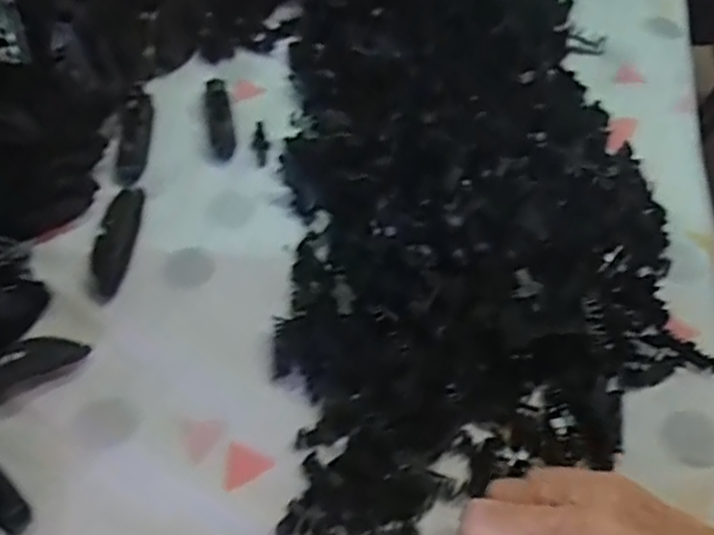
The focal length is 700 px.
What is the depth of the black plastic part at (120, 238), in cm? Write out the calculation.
Edge pixels: (137, 187), (104, 301)
Actual size ≈ 7.3 cm
Size in pixels = √((137 - 104)² + (301 - 187)²) = 119 px
Depth = focal length × actual size / size in pixels = 700 × 7.3 / 119 = 42.9 cm
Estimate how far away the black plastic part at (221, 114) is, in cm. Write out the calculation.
Edge pixels: (212, 79), (226, 161)
Actual size ≈ 5.8 cm
Size in pixels = √((226 - 212)² + (161 - 79)²) = 83 px
Depth = focal length × actual size / size in pixels = 700 × 5.8 / 83 = 48.9 cm
